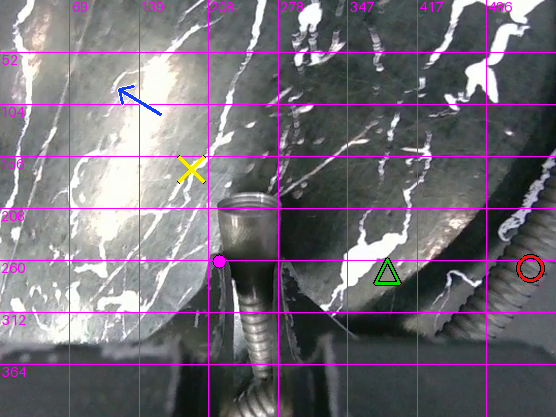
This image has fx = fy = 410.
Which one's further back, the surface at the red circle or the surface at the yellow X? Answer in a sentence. I'd go with the surface at the yellow X.
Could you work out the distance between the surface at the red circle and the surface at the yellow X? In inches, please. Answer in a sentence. That's roughly 4.6 inches.
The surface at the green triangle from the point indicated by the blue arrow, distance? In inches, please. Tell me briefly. About 4.6 inches, straight-line.
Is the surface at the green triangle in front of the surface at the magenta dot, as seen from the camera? no
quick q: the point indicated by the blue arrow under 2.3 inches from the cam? no
